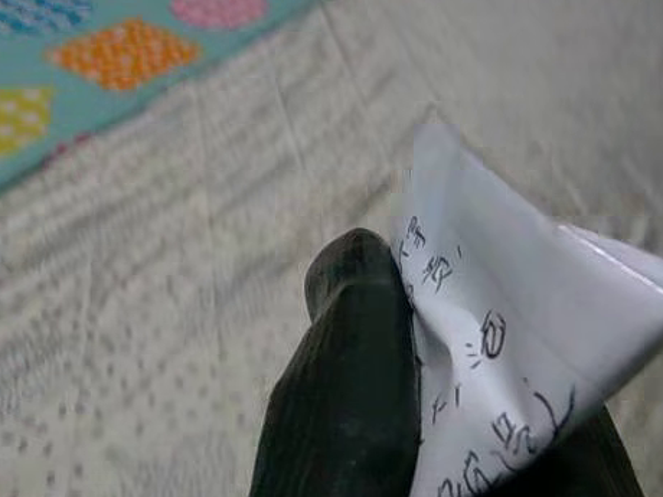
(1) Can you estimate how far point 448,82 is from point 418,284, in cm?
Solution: 73 centimetres.
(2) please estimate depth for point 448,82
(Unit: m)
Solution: 0.75 metres.
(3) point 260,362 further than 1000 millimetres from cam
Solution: No.
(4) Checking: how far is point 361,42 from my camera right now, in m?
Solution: 0.79 metres.
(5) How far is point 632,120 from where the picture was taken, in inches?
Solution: 29 inches.
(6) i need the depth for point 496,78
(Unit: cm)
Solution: 77 centimetres.
